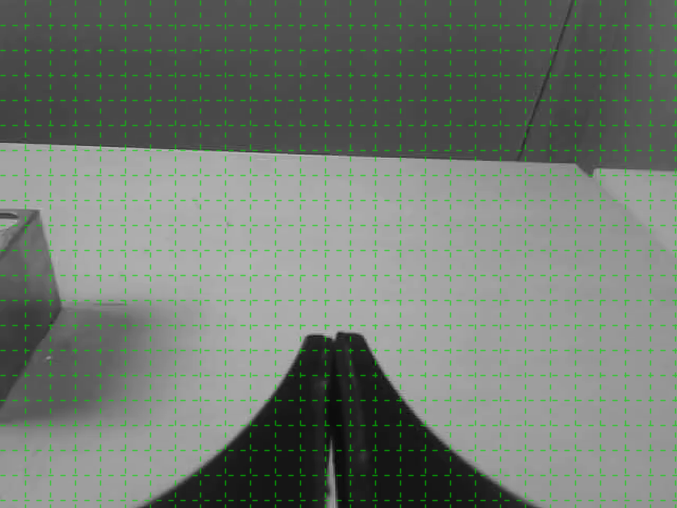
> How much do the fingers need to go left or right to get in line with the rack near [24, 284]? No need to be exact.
Left: 8 in
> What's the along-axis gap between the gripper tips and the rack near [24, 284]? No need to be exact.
8 in
